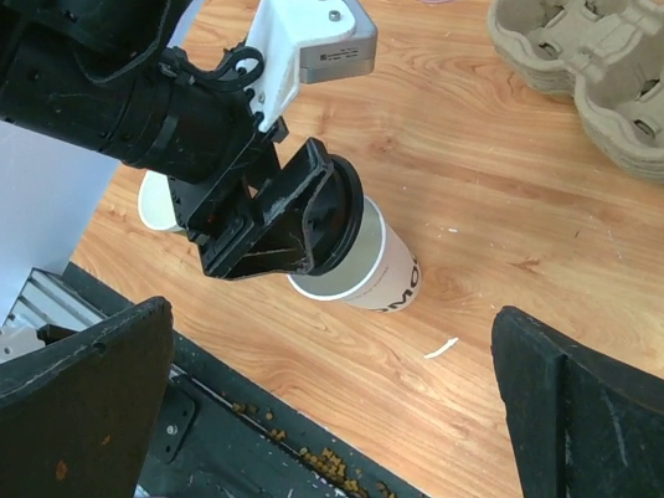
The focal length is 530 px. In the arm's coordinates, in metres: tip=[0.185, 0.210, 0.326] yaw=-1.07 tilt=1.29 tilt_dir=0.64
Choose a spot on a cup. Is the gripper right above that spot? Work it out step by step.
Cup: at (384, 277)
Spot straight below the gripper: (536, 403)
Gap right in the image ≈ -0.086 m
Gap up in the image ≈ 0.090 m
Image right, in the arm's axes = (cos(yaw), sin(yaw)) = (cos(-1.07), sin(-1.07)) = (0.480, -0.877)
Image up, in the arm's axes = (-sin(yaw), cos(yaw)) = (0.877, 0.480)
Move = gap right * image right + gap up * image up = -0.086 * (0.480, -0.877) + 0.090 * (0.877, 0.480) = (0.038, 0.119) m
Goal = tip + move = (0.185, 0.210) + (0.038, 0.119) = (0.223, 0.329) m
Distance to move = sqrt(0.038^2 + 0.119^2) = 0.125 m
Lined up (within 0.02 m)? 0.125 >= 0.02, so no
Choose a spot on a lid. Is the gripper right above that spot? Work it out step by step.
Lid: at (330, 217)
Spot straight below the gripper: (536, 403)
Gap right in the image ≈ -0.089 m
Gap up in the image ≈ 0.109 m
Image right, in the arm's axes = (cos(yaw), sin(yaw)) = (cos(-1.07), sin(-1.07)) = (0.480, -0.877)
Image up, in the arm's axes = (-sin(yaw), cos(yaw)) = (0.877, 0.480)
Move = gap right * image right + gap up * image up = -0.089 * (0.480, -0.877) + 0.109 * (0.877, 0.480) = (0.053, 0.130) m
Goal = tip + move = (0.185, 0.210) + (0.053, 0.130) = (0.238, 0.340) m
Distance to move = sqrt(0.053^2 + 0.130^2) = 0.140 m
Lined up (within 0.02 m)? 0.140 >= 0.02, so no
